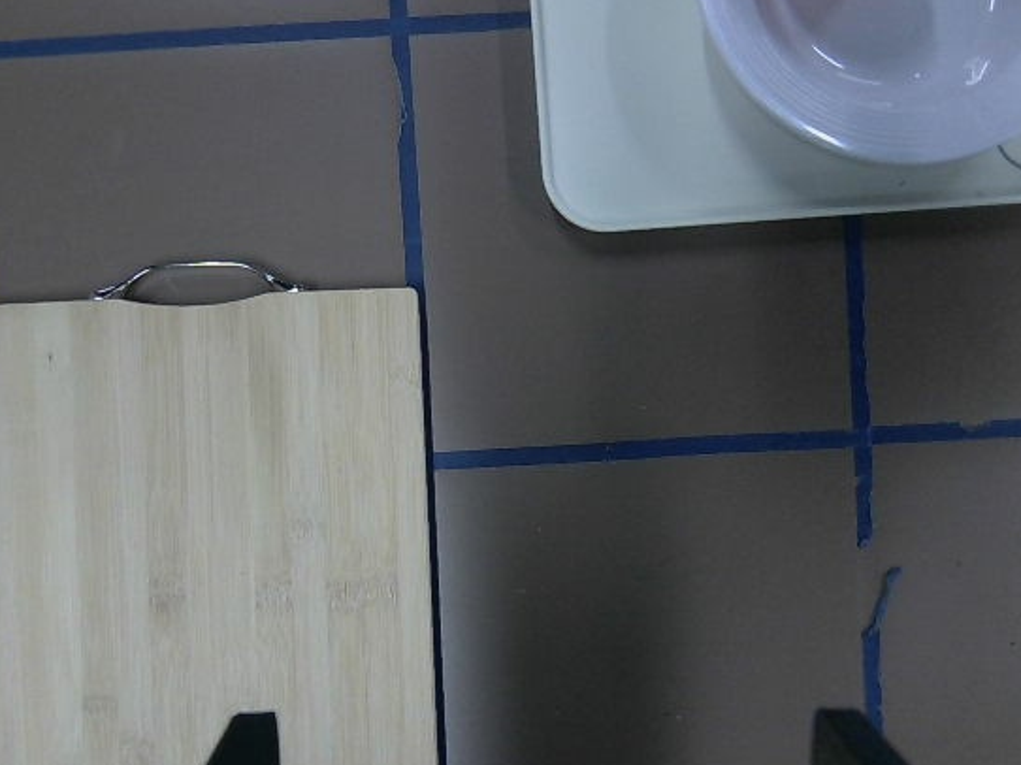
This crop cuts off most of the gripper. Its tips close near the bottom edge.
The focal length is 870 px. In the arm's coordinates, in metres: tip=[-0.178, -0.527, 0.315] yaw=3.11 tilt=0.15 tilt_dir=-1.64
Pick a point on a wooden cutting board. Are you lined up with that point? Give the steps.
Wooden cutting board: pixel (204, 473)
Spot straight below the gripper: (495, 547)
Gap right in the image ≈ -0.155 m
Gap up in the image ≈ 0.042 m
Image right, in the arm's axes = (cos(yaw), sin(yaw)) = (cos(3.11), sin(3.11)) = (-1.000, 0.032)
Image up, in the arm's axes = (-sin(yaw), cos(yaw)) = (-0.032, -1.000)
Move = gap right · image right + gap up · image up = -0.155 · (-1.000, 0.032) + 0.042 · (-0.032, -1.000) = (0.154, -0.047) m
New position = tip + move = (-0.178, -0.527) + (0.154, -0.047) = (-0.024, -0.574) m
Distance to move = √(0.154² + (-0.047)²) = 0.161 m
Lined up (within 0.02 m)? 0.161 ≥ 0.02, so no
